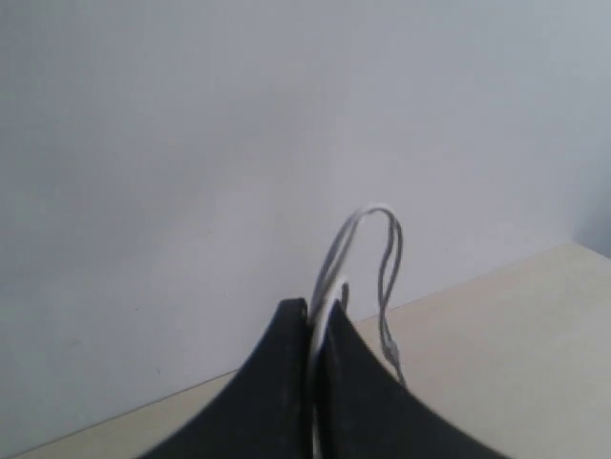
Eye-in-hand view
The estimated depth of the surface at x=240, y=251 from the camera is 22.1 inches.
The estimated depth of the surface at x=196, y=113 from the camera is 18.3 inches.
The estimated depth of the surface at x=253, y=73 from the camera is 18.7 inches.
